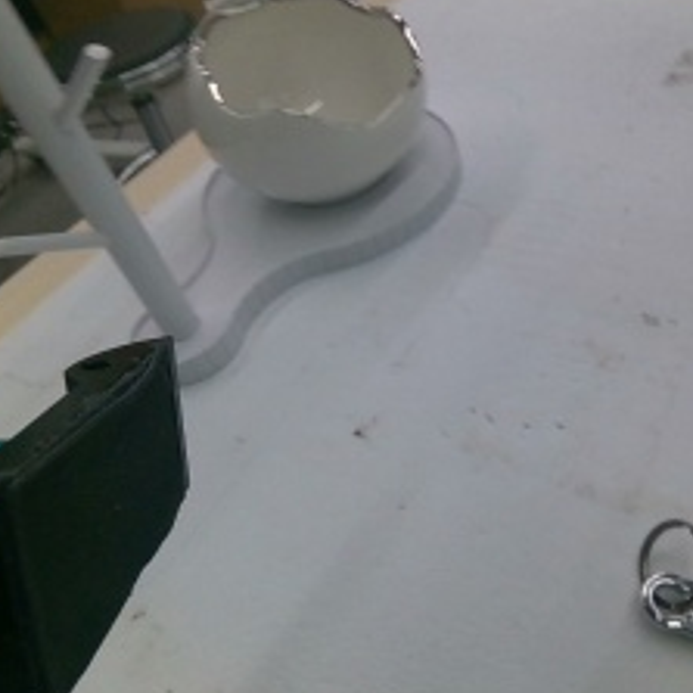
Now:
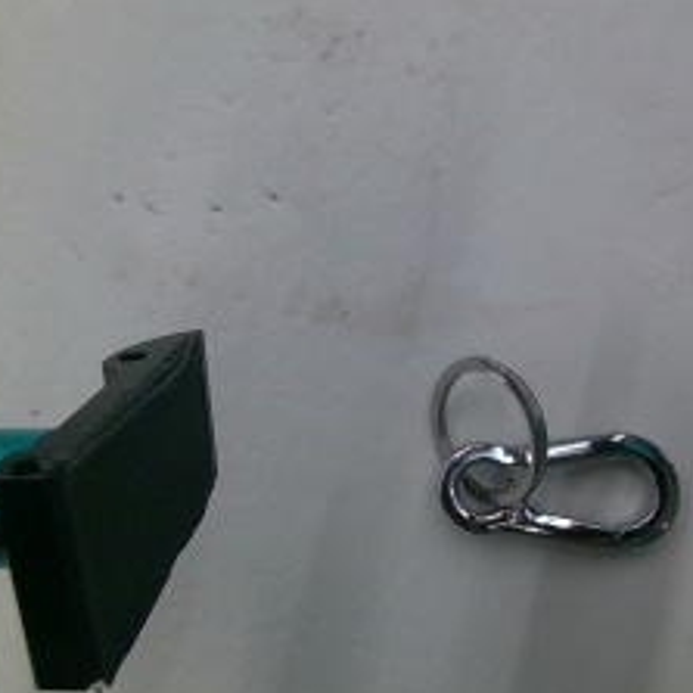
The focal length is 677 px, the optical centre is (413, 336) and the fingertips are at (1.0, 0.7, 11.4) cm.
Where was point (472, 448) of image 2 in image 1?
[664, 575]
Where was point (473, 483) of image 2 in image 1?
[662, 599]
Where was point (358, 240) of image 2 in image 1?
[607, 458]
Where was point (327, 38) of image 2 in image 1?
[604, 356]
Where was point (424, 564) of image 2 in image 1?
[624, 647]
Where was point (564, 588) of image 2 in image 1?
out of view
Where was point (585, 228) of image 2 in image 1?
out of view
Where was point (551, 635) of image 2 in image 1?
out of view
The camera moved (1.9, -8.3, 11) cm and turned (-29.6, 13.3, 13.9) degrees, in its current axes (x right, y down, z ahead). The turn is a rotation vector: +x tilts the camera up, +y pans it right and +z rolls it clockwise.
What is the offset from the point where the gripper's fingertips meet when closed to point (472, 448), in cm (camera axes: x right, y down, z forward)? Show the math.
Same point in image 1: (664, 575)
Lens distortion: small
Corrected for the turn = (664, 575) rotated by (29.6, -13.3, -13.9) degrees = (495, 170)
Disparity in y = 170 - 448 = -278 px
Pixels from centre = 170 - 336 = -166 px
Depth = (focal length * move down - pixels from centre * move ahead) / disparity = (677 * (-8.3) - (-166) * 11) / (-278) = (-5619.1 - (-1826)) / (-278) = -3793.1 / (-278) = 13.6 cm
Right of the camera = (x - centre x) * depth / focal length = (472 - 413) * 13.6 / 677 = 1.2 cm
Down from the camera = (y - centre y) * depth / focal length = (448 - 336) * 13.6 / 677 = 2.2 cm
Offset = (right, down, depth) - fingertips = (1.2, 2.2, 13.6) - (1.0, 0.7, 11.4) = (0.2, 1.5, 2.2) cm
Between the fingers? no
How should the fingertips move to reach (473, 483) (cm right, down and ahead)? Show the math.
Same point in image 1: (662, 599)
Lens distortion: small
Corrected for the turn = (662, 599) rotated by (29.6, -13.3, -13.9) degrees = (496, 191)
Disparity in y = 191 - 483 = -292 px
Pixels from centre = 191 - 336 = -145 px
Depth = (focal length * move down - pixels from centre * move ahead) / disparity = (677 * (-8.3) - (-145) * 11) / (-292) = (-5619.1 - (-1595)) / (-292) = -4024.1 / (-292) = 13.8 cm
Right of the camera = (x - centre x) * depth / focal length = (473 - 413) * 13.8 / 677 = 1.2 cm
Down from the camera = (y - centre y) * depth / focal length = (483 - 336) * 13.8 / 677 = 3.0 cm
Offset = (right, down, depth) - fingertips = (1.2, 3.0, 13.8) - (1.0, 0.7, 11.4) = (0.2, 2.3, 2.4) cm
Between the fingers? no
